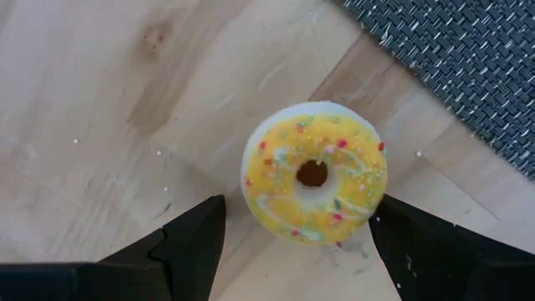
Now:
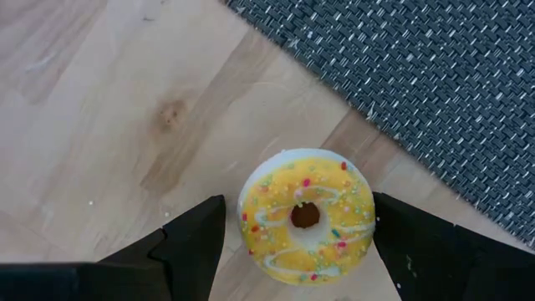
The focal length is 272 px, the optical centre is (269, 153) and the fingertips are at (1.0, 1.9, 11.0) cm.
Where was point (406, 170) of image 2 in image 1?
[420, 105]
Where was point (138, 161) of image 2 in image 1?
[122, 95]
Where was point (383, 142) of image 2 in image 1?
[397, 71]
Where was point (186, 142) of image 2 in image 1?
[176, 72]
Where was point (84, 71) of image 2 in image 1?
out of view
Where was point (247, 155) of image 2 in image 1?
[244, 88]
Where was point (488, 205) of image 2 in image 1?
[504, 143]
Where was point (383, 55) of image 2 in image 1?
out of view
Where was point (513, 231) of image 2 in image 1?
[526, 171]
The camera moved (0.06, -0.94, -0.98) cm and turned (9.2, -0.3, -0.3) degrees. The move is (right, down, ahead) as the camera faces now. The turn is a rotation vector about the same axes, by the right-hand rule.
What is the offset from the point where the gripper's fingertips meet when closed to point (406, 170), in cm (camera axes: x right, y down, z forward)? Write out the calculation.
Same point in image 1: (420, 105)
Lens distortion: small
Corrected for the turn = (420, 105) rotated by (-9.2, 0.3, 0.3) degrees = (420, 150)
Shift in y = 150 − 170 = -20 px
Pixels from centre = 150 − 153 = -3 px
Depth = (focal length × move down − pixels from centre × move ahead) ÷ shift = (272 × (-0.94) − (-3) × (-0.98)) ÷ (-20) = (-255.68 − 2.94) ÷ (-20) = -258.62 ÷ (-20) = 12.9 cm
Right of the camera = (x − centre x) × depth ÷ focal length = (406 − 269) × 12.9 ÷ 272 = 6.5 cm
Down from the camera = (y − centre y) × depth ÷ focal length = (170 − 153) × 12.9 ÷ 272 = 0.8 cm
From the fingertips = (right, down, depth) − fingertips = (6.5, 0.8, 12.9) − (1.0, 1.9, 11.0) = (5.5, -1.1, 1.9) cm
Between the fingers? no
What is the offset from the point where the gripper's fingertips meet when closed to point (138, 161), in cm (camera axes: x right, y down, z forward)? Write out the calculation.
Same point in image 1: (122, 95)
Lens distortion: small
Corrected for the turn = (122, 95) rotated by (-9.2, 0.3, 0.3) degrees = (127, 139)
Shift in y = 139 − 161 = -22 px
Pixels from centre = 139 − 153 = -14 px
Depth = (focal length × move down − pixels from centre × move ahead) ÷ shift = (272 × (-0.94) − (-14) × (-0.98)) ÷ (-22) = (-255.68 − 13.72) ÷ (-22) = -269.4 ÷ (-22) = 12.2 cm
Right of the camera = (x − centre x) × depth ÷ focal length = (138 − 269) × 12.2 ÷ 272 = -5.9 cm
Down from the camera = (y − centre y) × depth ÷ focal length = (161 − 153) × 12.2 ÷ 272 = 0.4 cm
From the fingertips = (right, down, depth) − fingertips = (-5.9, 0.4, 12.2) − (1.0, 1.9, 11.0) = (-6.9, -1.5, 1.2) cm
Between the fingers? no
